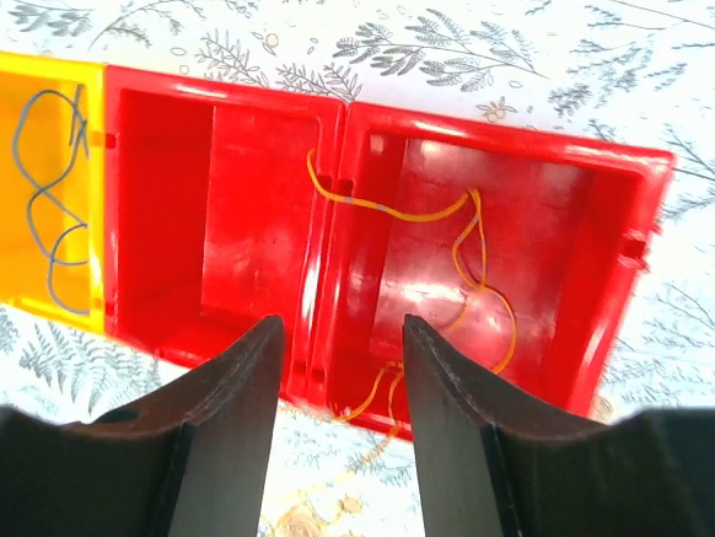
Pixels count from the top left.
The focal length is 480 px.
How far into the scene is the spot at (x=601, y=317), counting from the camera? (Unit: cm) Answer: Its depth is about 18.5 centimeters.
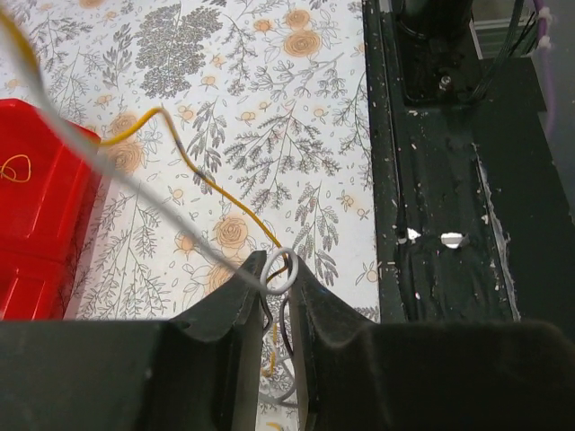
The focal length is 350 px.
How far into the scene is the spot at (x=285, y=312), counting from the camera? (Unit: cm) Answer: Its depth is about 25.5 centimeters.
